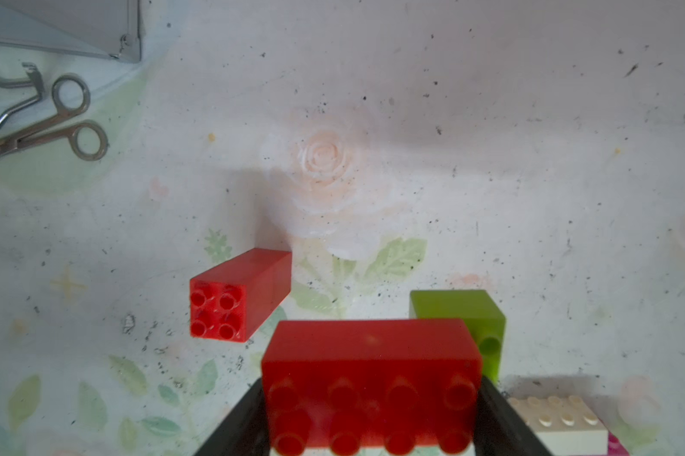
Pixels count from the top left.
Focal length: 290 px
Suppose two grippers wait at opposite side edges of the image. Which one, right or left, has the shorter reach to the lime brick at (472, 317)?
Right.

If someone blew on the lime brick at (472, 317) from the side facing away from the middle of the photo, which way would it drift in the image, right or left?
Left.

